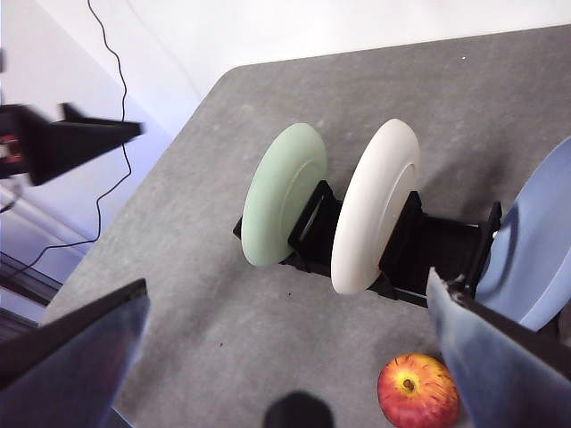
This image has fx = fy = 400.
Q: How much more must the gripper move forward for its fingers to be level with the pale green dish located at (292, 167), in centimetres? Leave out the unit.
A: 33.9
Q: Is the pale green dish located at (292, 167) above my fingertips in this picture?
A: yes
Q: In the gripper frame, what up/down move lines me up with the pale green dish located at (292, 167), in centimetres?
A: down 4.7
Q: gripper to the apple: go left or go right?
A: right
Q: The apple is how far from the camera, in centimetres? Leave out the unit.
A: 5.5
